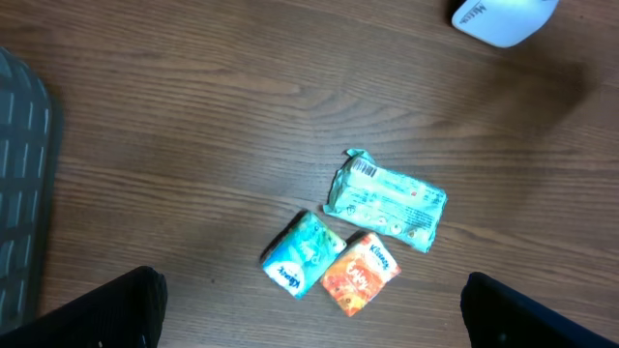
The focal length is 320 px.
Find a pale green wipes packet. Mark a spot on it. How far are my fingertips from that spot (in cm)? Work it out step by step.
Where the fingertips would meet: at (307, 285), depth ≈ 9.5 cm
Pale green wipes packet: at (381, 199), depth ≈ 32.9 cm
Ahead = object depth − fingertip depth = 32.9 − 9.5 = 23.4 cm
Right of the fingertips ≈ 7.5 cm
Down from the fingertips ≈ -0.8 cm
Distance = √(ahead² + right² + down²) = √(23.4² + 7.5² + (-0.8)²) = 24.6 cm
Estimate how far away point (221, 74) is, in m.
0.328
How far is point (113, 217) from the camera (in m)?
0.306
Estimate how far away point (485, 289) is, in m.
0.085
